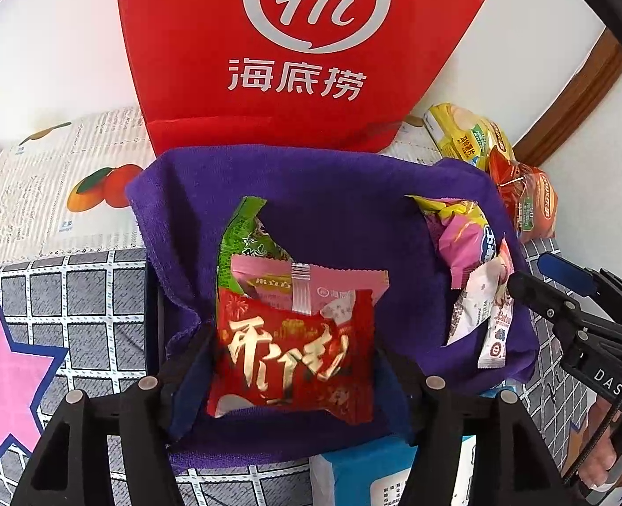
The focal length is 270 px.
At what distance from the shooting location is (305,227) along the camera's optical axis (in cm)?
21.1

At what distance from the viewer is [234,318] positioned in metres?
0.098

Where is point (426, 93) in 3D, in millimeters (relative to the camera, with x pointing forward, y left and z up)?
(320, -172, 231)

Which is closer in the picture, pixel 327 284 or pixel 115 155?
pixel 327 284

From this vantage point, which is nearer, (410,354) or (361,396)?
(361,396)

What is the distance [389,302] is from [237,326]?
0.142 meters

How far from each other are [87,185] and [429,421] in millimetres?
287

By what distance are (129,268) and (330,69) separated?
0.199 meters

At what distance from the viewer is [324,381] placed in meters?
0.093

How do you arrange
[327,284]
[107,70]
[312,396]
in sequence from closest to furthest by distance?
1. [312,396]
2. [327,284]
3. [107,70]

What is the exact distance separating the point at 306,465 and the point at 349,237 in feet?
0.580

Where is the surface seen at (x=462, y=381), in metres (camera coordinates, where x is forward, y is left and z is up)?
(0.188, -0.132, -0.107)

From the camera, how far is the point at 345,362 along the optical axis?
0.314ft

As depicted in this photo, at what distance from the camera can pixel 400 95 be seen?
18.4cm

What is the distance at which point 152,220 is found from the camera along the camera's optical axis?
14.9 cm

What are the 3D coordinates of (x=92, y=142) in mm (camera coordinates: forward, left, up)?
(197, 225, 118)

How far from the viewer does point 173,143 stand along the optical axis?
187 millimetres

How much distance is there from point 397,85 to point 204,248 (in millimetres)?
191

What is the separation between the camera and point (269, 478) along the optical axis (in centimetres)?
13.5

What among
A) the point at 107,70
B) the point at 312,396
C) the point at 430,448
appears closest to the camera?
the point at 430,448

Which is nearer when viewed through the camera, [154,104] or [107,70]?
[154,104]

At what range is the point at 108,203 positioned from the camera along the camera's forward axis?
7.08 inches

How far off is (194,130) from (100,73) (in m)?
0.160
